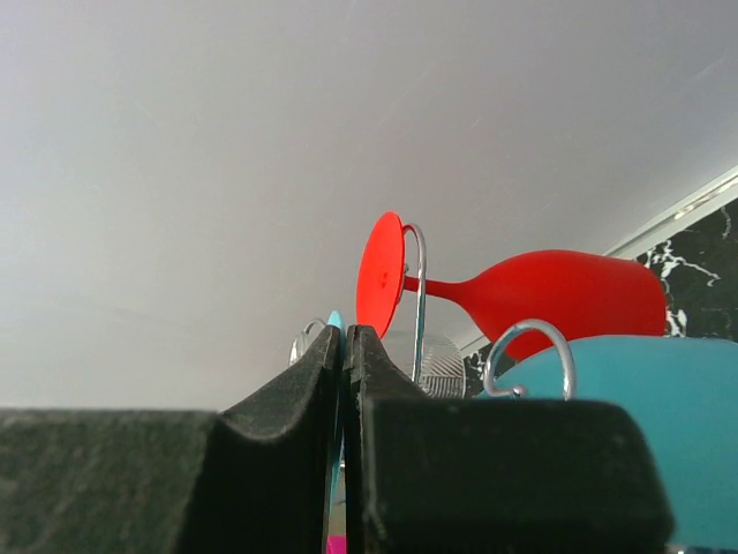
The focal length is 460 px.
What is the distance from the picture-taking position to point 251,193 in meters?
0.46

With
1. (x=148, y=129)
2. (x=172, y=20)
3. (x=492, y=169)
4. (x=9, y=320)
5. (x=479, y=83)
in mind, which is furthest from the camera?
(x=9, y=320)

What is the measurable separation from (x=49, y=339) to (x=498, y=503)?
2.767 feet

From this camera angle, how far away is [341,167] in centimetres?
43.7

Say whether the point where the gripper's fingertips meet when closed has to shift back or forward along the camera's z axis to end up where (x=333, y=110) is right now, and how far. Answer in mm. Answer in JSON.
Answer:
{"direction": "forward", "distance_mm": 235}

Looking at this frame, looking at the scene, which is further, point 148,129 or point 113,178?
point 113,178

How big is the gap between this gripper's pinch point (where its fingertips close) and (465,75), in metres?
0.29

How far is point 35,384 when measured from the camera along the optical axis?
2.746ft

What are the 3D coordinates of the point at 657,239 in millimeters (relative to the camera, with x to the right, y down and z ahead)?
(301, -44, 469)

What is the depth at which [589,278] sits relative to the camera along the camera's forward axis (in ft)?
0.88

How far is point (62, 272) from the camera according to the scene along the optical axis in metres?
0.56

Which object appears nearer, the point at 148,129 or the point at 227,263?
the point at 148,129

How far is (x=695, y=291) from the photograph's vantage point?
423mm

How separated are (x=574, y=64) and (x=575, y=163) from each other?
0.11 meters

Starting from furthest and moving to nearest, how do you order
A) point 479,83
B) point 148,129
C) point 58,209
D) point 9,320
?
1. point 9,320
2. point 58,209
3. point 148,129
4. point 479,83

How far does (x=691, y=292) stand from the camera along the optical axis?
0.43 m

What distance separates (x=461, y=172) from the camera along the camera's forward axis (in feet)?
1.45

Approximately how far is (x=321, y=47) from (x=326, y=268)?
27.7 centimetres

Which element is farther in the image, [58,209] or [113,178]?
[58,209]

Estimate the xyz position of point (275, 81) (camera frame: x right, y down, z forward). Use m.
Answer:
(-0.076, -0.160, 0.361)

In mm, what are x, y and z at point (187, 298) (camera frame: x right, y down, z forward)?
(-248, 23, 615)

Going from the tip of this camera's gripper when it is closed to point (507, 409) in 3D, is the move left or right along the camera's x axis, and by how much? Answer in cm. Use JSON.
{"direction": "right", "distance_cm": 1.9}

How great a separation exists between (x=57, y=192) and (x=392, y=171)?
0.34m

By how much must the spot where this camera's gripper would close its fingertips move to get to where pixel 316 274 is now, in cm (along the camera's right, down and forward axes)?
(-5.9, -2.6, 42.5)

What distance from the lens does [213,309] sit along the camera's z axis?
641 millimetres

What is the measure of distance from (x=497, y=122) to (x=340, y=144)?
140 mm

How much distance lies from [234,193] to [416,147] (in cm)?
19.0
